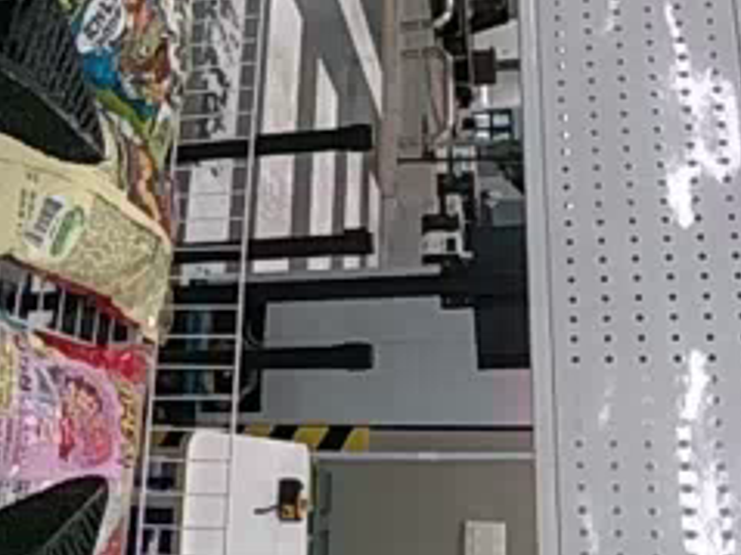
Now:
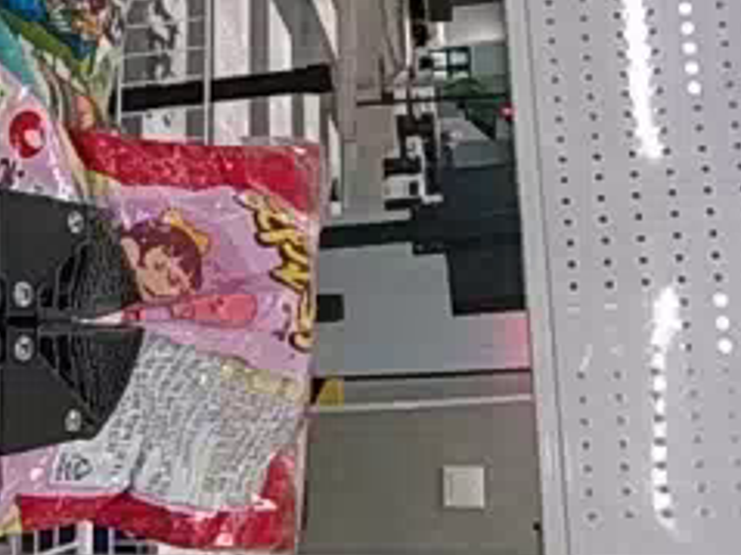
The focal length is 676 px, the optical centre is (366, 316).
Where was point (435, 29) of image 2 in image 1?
[479, 91]
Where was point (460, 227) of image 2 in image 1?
[488, 284]
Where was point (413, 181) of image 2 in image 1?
[451, 237]
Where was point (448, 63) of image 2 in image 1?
[490, 124]
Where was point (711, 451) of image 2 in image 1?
[699, 498]
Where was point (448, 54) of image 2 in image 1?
[490, 116]
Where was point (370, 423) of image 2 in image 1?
[394, 473]
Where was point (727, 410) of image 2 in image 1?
[715, 462]
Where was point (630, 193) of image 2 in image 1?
[630, 256]
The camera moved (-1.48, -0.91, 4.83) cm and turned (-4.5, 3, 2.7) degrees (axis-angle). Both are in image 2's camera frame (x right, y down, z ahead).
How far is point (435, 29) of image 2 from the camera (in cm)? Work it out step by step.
Match in image 1: (479, 91)
Lens distortion: small
Without the rotation = (479, 91) rotated by (4.5, -3, -2.7) degrees = (434, 28)
Parallax in x = 434 - 435 = -1 px, too small to triangulate
Depth ~ 843.7 cm
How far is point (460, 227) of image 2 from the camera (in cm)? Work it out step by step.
Match in image 1: (488, 284)
Lens distortion: small
Without the rotation = (488, 284) rotated by (4.5, -3, -2.7) degrees = (450, 226)
Parallax in x = 450 - 460 = -10 px
Pixels from centre = 450 - 366 = 84 px
Depth = (focal length * move right - pixels from centre * move ahead) / parallax = (676 * (-1.48) - 84 * 4.83) / (-10) = (-1000.48 - 405.72) / (-10) = -1406.2 / (-10) = 140.6 cm
